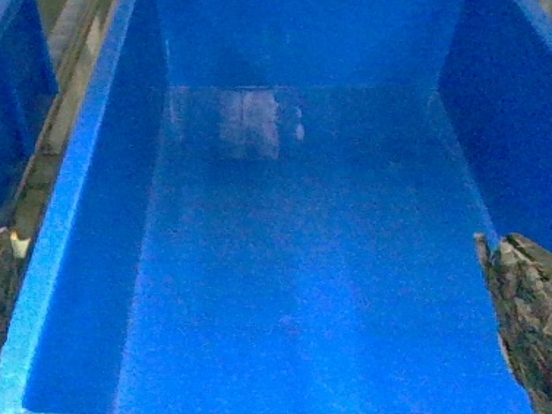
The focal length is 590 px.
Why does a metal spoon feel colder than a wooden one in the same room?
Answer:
Metal conducts heat away from your hand faster than wood does.
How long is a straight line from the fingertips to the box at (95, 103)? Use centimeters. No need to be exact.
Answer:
34 cm.
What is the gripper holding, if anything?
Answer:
Nothing that can be seen.
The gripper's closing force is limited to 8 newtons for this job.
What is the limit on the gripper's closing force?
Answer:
8 newtons.
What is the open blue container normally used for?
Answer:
It is normally used for holding, storing or carrying items.
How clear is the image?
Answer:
Grainy and somewhat blurry.
